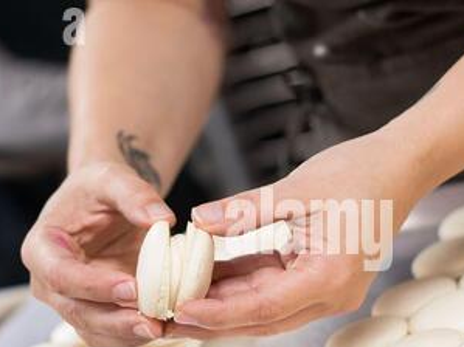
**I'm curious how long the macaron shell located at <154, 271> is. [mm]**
I'd say 48 mm.

